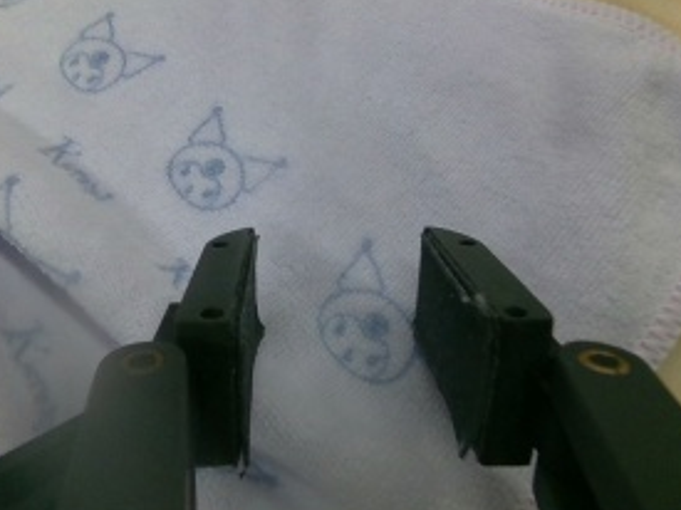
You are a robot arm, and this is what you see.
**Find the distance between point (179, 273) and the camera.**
0.119 meters.

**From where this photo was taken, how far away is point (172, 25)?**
0.170 meters.

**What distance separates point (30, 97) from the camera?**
0.160 meters.

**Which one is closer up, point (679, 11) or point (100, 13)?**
Point (679, 11).

